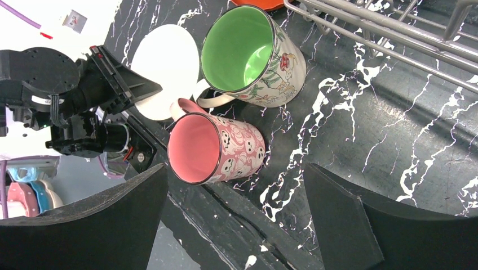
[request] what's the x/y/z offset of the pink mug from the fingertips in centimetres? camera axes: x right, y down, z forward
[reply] (-2.4, -0.9, 13.4)
